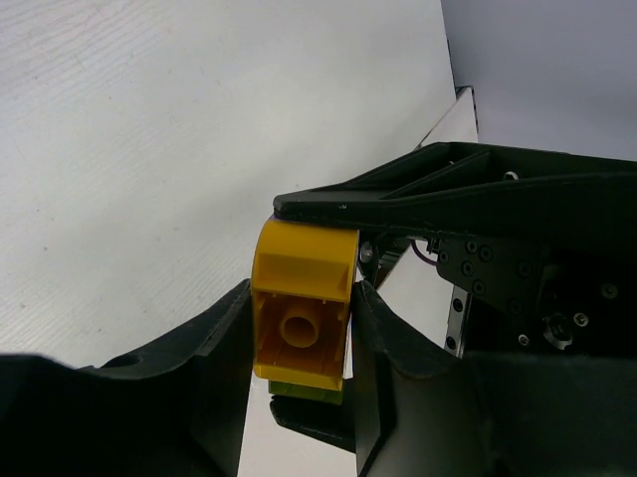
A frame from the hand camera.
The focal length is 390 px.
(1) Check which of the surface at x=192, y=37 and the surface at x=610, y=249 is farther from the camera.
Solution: The surface at x=192, y=37
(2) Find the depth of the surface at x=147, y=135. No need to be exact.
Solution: 0.29 m
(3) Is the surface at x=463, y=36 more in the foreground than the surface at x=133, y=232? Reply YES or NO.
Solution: NO
